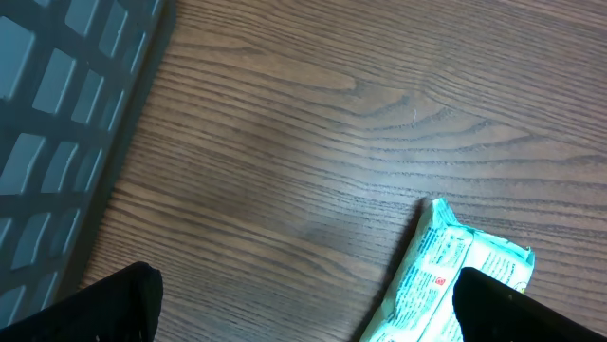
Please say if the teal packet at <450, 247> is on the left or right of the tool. right
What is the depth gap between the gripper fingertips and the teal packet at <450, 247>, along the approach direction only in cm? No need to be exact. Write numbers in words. eight centimetres
